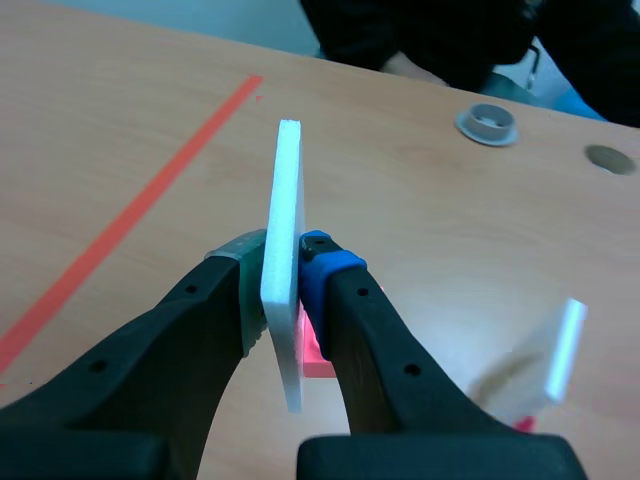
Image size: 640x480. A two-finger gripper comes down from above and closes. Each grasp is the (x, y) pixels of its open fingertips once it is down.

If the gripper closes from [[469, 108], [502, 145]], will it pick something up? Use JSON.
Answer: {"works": true}

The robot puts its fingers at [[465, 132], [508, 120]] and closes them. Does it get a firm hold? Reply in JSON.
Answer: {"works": true}

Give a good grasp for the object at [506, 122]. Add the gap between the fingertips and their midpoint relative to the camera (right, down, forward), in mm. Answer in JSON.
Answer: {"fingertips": [[453, 114], [519, 137]], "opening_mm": 89, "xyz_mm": [209, -147, 510]}

